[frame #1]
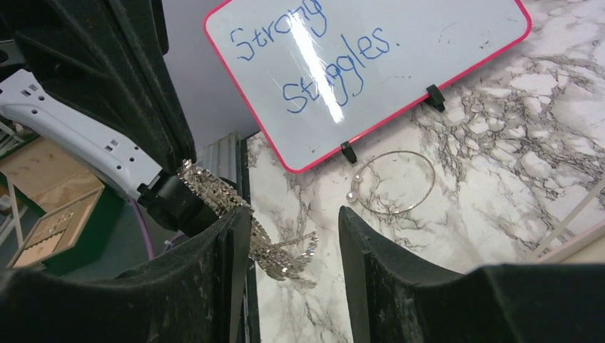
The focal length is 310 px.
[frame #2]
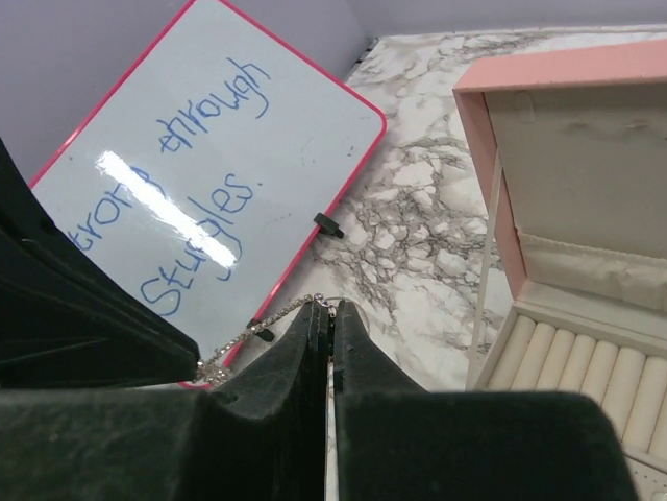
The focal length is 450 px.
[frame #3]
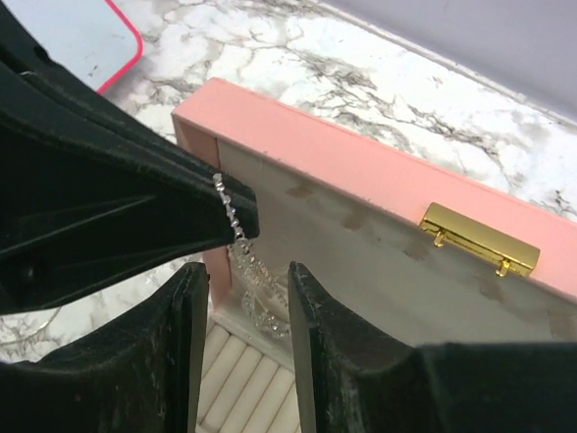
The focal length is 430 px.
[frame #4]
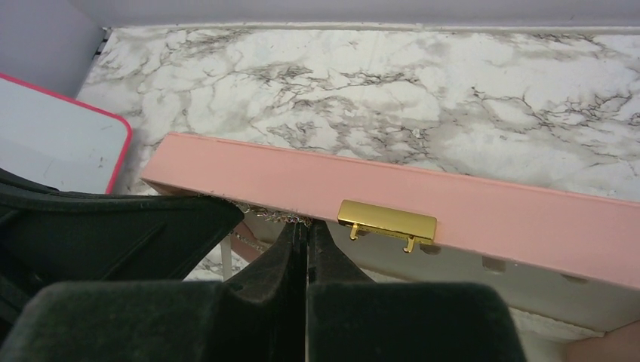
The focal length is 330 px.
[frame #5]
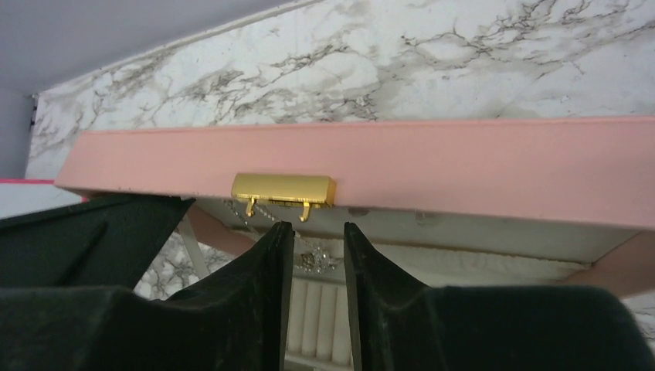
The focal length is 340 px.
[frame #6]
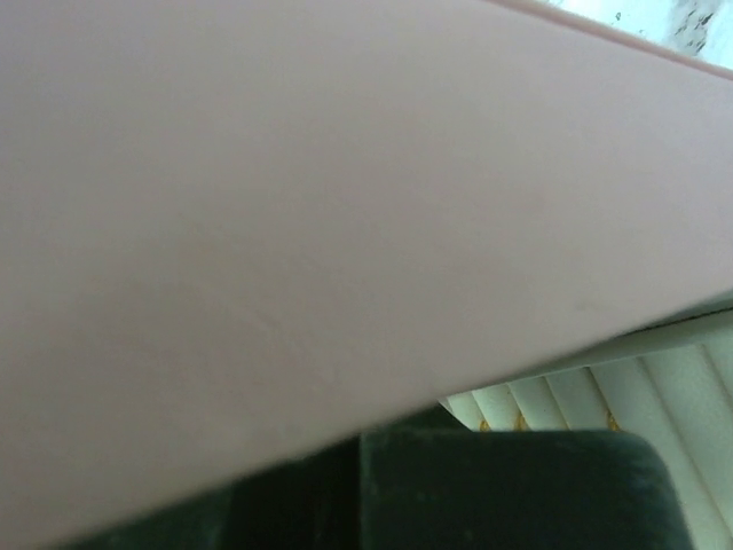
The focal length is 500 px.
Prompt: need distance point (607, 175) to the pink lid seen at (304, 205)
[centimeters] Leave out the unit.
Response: 4.1

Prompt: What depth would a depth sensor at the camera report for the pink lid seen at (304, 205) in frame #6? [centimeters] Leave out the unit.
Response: 5.0

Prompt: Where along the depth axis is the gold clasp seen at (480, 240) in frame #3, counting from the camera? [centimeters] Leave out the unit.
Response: 12.4

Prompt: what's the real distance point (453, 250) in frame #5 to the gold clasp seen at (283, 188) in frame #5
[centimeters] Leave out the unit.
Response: 13.2

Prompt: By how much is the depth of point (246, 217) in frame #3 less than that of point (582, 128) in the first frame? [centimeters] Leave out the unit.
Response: 20.2

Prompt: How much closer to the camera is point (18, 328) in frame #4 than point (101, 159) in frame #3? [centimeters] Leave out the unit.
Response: 7.9

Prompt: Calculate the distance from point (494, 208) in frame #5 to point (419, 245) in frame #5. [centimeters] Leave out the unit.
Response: 12.6

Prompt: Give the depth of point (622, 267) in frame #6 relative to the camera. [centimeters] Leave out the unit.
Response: 6.1

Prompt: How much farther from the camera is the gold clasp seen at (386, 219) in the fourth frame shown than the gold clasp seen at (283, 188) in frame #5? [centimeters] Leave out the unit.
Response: 2.1

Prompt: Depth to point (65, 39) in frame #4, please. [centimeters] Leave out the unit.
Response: 60.0

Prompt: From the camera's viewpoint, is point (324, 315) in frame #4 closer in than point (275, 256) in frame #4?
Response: Yes.

